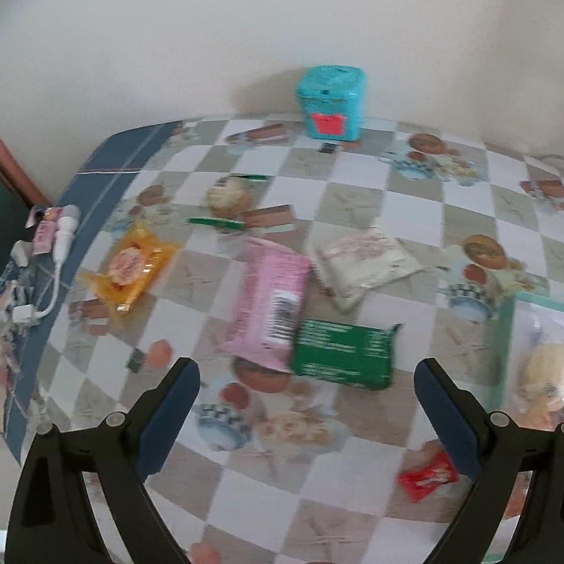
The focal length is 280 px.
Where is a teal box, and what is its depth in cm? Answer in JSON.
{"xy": [330, 94], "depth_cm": 26.8}
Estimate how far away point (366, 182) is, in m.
0.299
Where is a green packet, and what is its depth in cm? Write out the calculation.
Location: (345, 354)
Endpoints: (296, 341), (392, 358)
Size in pixels = sqrt((392 - 296)**2 + (358 - 341)**2) = 97 px
Physical size ~ 7.1 cm
Depth = focal length * physical size / size in pixels = 280 * 7.1 / 97 = 20.5 cm
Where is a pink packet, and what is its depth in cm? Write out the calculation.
Location: (272, 294)
Endpoints: (239, 296), (299, 312)
Size in pixels = sqrt((299 - 239)**2 + (312 - 296)**2) = 62 px
Physical size ~ 4.8 cm
Depth = focal length * physical size / size in pixels = 280 * 4.8 / 62 = 21.7 cm
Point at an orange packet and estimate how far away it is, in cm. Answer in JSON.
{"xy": [139, 255], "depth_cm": 25.1}
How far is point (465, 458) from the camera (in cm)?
6.2
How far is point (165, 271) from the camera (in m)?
0.282
